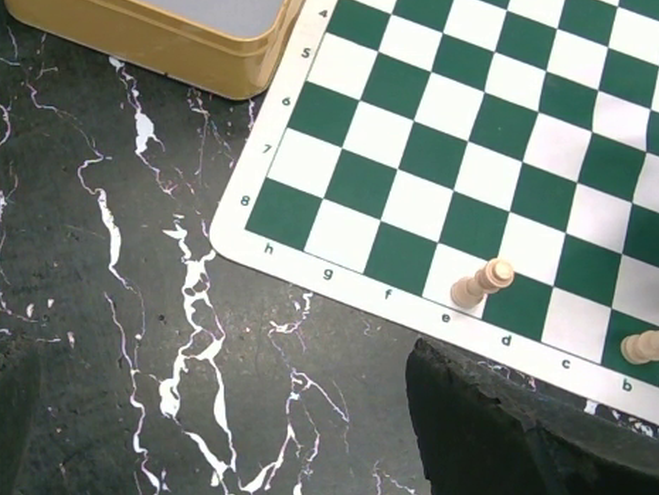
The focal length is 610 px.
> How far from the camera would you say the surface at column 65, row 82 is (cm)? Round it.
37 centimetres from the camera.
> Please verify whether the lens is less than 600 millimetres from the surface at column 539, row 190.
Yes.
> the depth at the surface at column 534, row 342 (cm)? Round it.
Looks like 38 centimetres.
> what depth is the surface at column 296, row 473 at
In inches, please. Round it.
It's about 13 inches away.
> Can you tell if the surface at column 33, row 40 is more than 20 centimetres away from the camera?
Yes.
